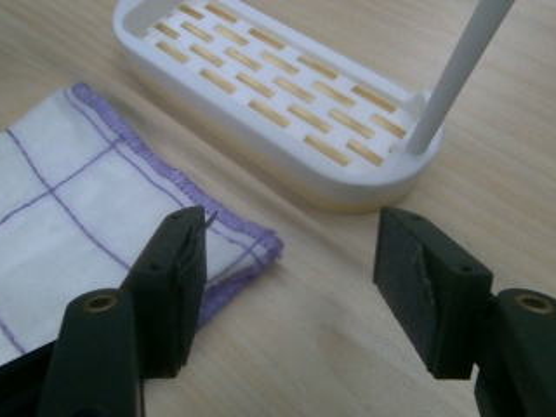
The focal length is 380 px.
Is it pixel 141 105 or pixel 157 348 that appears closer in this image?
pixel 157 348

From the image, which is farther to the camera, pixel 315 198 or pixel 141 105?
pixel 141 105

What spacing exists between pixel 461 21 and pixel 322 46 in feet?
0.289

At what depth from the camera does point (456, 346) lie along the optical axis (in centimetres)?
7.6

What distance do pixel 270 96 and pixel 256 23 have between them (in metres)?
0.048

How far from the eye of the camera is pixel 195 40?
19.0cm

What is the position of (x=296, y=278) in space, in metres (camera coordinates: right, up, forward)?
(0.007, -0.028, 0.149)

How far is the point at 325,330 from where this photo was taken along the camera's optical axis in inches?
5.56

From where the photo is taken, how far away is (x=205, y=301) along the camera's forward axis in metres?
0.142

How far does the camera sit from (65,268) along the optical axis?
142 millimetres

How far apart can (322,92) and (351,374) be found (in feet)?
0.391

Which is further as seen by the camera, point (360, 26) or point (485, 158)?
point (360, 26)

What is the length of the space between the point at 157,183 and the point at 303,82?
0.269 ft

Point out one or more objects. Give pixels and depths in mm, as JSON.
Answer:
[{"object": "cloth", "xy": [19, 235], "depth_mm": 149}]

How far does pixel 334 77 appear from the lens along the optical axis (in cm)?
17.9

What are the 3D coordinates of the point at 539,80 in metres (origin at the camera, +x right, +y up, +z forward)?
(0.130, 0.064, 0.195)

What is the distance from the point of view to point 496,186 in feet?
0.552

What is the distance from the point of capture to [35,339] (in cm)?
12.8
